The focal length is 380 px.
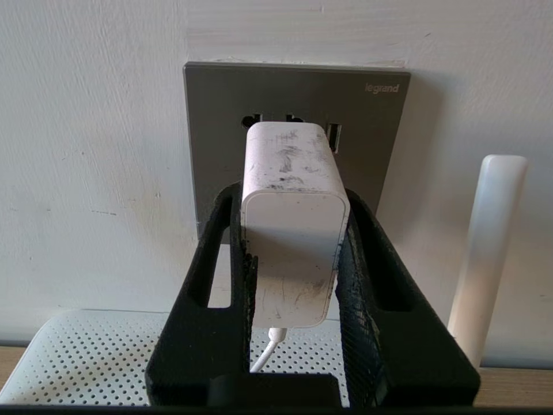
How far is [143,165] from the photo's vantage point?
0.605ft

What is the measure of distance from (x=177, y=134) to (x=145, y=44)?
0.134 ft

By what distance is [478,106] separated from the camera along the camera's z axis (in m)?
0.17

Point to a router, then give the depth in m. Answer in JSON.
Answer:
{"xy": [83, 357], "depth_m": 0.214}

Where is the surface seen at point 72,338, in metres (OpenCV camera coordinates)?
(-0.127, 0.082, 0.224)

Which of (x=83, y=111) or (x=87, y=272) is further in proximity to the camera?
(x=87, y=272)

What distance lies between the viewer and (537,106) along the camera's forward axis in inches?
6.88

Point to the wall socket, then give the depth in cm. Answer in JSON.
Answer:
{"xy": [365, 144], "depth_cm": 17.0}

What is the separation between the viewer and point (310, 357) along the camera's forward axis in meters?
0.22

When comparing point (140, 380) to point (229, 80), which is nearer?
point (229, 80)

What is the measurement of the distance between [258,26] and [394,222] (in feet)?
0.39

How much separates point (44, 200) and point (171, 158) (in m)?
0.08

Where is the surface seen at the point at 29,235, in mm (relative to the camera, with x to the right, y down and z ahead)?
(-143, 16, 208)

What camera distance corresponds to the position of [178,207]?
198 millimetres

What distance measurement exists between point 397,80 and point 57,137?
158 mm

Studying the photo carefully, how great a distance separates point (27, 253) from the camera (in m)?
0.22

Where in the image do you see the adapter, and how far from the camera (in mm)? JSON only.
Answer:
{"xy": [293, 230], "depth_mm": 107}

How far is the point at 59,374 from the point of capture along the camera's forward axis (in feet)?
0.67

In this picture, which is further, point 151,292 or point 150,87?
point 151,292

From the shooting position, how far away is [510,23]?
0.518 ft
